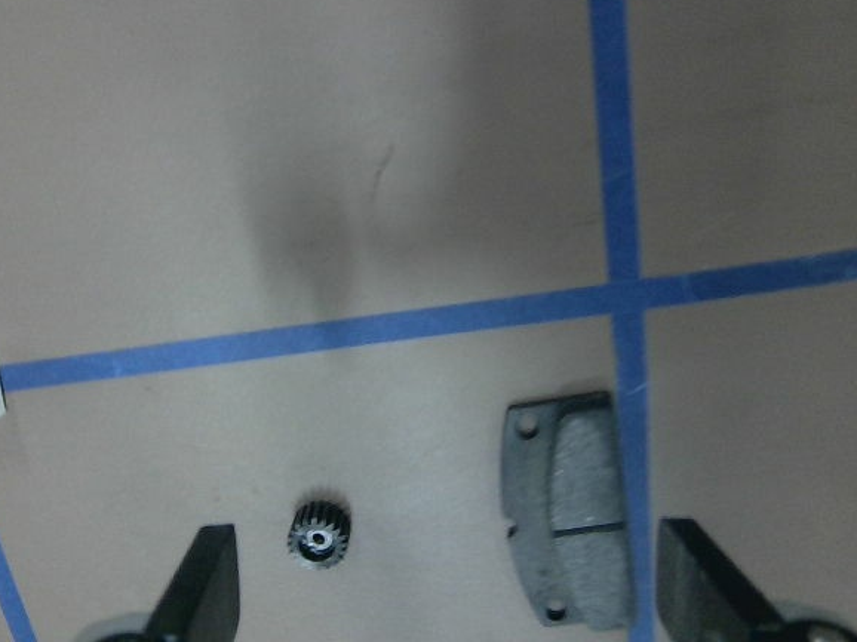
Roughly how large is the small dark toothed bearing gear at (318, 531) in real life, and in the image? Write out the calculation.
True size ≈ 2.3 cm
Endpoints: (318, 501), (318, 568)
Size in the image = 568 − 501 = 67 px
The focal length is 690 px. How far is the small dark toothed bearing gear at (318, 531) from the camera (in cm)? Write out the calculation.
Distance from the camera = focal length × true size / size in the image = 690 × 2.3 / 67 = 23.7 cm
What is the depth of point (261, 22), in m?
0.199
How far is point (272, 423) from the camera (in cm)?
23.8
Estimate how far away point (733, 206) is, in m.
0.205
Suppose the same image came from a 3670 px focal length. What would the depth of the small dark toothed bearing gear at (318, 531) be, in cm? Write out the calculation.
Distance from the camera = focal length × true size / size in the image = 3670 × 2.3 / 67 = 126.0 cm
